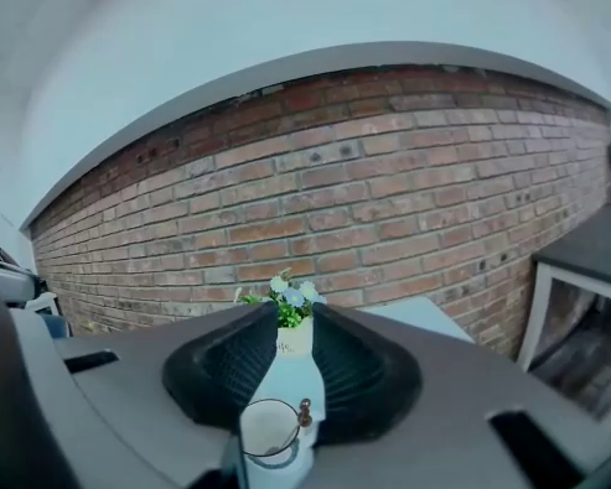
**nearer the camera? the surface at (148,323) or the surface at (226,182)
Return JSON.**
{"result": "surface at (226,182)"}

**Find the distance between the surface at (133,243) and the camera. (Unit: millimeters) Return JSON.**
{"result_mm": 575}

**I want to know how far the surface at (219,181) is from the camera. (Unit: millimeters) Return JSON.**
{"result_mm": 502}

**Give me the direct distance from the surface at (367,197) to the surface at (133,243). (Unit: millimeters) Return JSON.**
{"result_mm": 861}

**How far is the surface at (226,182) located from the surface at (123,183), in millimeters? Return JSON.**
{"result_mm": 508}

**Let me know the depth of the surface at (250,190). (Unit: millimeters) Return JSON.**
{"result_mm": 499}

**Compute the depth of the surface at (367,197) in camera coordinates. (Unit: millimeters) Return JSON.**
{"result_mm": 477}

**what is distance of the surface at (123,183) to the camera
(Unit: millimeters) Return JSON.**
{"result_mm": 536}

